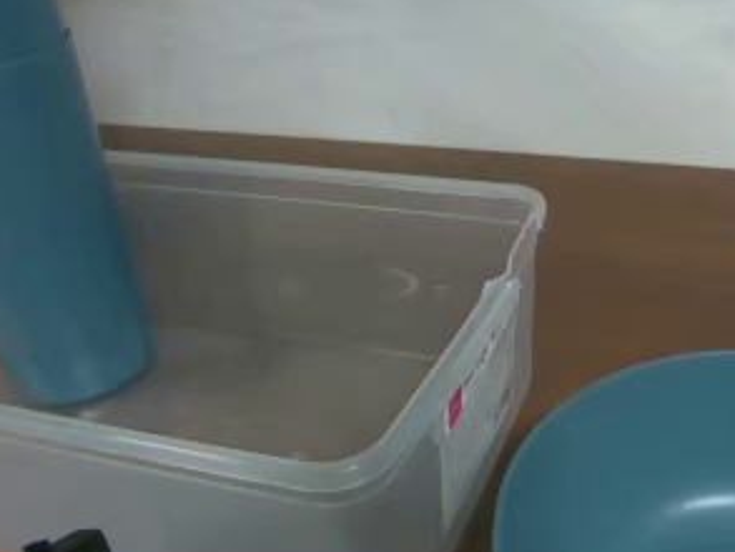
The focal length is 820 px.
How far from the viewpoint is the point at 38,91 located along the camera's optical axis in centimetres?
36.1

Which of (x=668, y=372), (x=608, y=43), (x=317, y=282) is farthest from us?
(x=608, y=43)

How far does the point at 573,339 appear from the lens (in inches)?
16.67

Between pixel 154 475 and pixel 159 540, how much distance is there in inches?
1.56

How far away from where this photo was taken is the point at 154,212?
1.486 ft

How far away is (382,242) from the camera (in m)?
0.394

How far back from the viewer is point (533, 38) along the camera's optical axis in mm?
596

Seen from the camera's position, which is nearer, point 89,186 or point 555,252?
point 89,186

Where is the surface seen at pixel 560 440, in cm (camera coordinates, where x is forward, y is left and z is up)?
(27.2, -6.6, -5.6)

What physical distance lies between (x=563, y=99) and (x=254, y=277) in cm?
29.7

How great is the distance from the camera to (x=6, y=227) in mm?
379

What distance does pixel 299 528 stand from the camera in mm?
242

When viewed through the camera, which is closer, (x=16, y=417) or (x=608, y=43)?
(x=16, y=417)

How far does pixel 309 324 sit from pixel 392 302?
0.183 feet

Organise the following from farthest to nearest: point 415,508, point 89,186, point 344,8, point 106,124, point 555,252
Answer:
point 106,124, point 344,8, point 555,252, point 89,186, point 415,508

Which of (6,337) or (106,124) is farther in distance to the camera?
(106,124)

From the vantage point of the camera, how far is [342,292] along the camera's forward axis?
42.4 centimetres

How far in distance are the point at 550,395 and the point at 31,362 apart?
251mm

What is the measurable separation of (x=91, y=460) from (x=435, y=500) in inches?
4.16

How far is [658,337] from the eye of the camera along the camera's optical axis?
16.26 inches

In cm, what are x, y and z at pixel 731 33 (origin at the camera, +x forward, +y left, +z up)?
(52.7, -25.0, 16.8)

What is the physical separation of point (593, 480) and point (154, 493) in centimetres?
14.5

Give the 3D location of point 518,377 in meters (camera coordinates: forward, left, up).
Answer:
(0.354, -0.067, -0.045)
